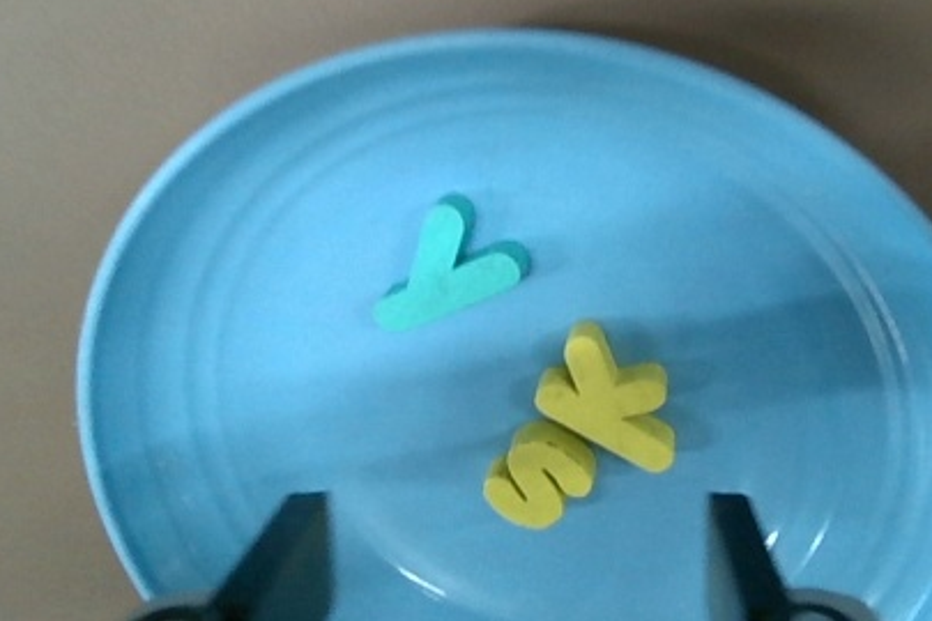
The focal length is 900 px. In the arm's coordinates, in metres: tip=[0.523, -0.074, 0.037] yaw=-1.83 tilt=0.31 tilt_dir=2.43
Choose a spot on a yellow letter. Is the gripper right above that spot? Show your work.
Yellow letter: pixel (548, 465)
Spot straight below the gripper: (547, 423)
Offset right in the picture ≈ 0.001 m
Offset up in the picture ≈ -0.011 m
Picture right, in the arm's axes = (cos(yaw), sin(yaw)) = (cos(-1.83), sin(-1.83)) = (-0.256, -0.967)
Picture up, in the arm's axes = (-sin(yaw), cos(yaw)) = (0.967, -0.256)
Move = offset right * picture right + offset up * picture up = 0.001 * (-0.256, -0.967) + (-0.011) * (0.967, -0.256) = (-0.011, 0.002) m
Goal = tip + move = (0.523, -0.074) + (-0.011, 0.002) = (0.512, -0.072) m
Distance to move = sqrt((-0.011)^2 + 0.002^2) = 0.011 m
Lined up (within 0.02 m)? 0.011 < 0.02, so yes
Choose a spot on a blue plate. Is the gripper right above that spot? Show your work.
Blue plate: pixel (686, 212)
Spot straight below the gripper: (547, 423)
Offset right in the picture ≈ 0.030 m
Offset up in the picture ≈ 0.048 m
Picture right, in the arm's axes = (cos(yaw), sin(yaw)) = (cos(-1.83), sin(-1.83)) = (-0.256, -0.967)
Picture up, in the arm's axes = (-sin(yaw), cos(yaw)) = (0.967, -0.256)
Move = offset right * picture right + offset up * picture up = 0.030 * (-0.256, -0.967) + 0.048 * (0.967, -0.256) = (0.039, -0.041) m
Goal = tip + move = (0.523, -0.074) + (0.039, -0.041) = (0.562, -0.115) m
Distance to move = sqrt(0.039^2 + (-0.041)^2) = 0.057 m
Lined up (within 0.02 m)? 0.057 >= 0.02, so no
